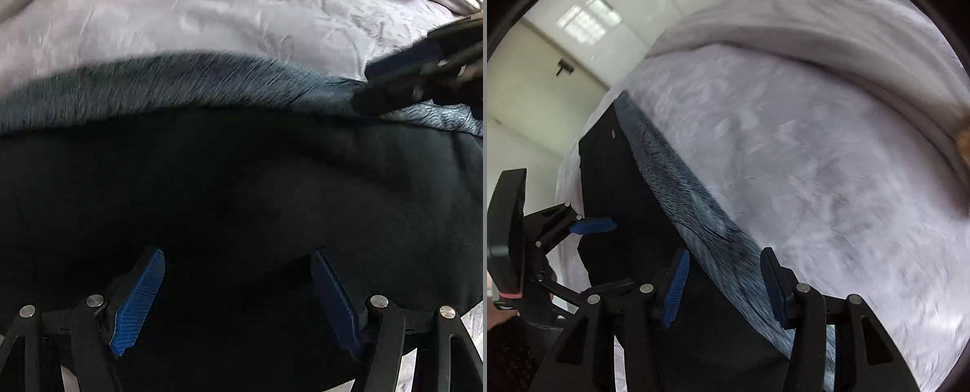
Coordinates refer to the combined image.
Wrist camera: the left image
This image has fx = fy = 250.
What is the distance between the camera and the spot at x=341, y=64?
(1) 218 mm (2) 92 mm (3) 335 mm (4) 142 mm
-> (4)
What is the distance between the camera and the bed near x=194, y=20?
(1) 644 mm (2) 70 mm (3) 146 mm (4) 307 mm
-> (3)
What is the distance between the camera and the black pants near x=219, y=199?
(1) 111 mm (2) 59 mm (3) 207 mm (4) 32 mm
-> (1)
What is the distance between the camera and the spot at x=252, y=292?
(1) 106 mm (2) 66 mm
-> (1)
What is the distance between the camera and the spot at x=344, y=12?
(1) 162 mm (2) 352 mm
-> (1)
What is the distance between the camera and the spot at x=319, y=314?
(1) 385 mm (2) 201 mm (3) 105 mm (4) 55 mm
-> (3)
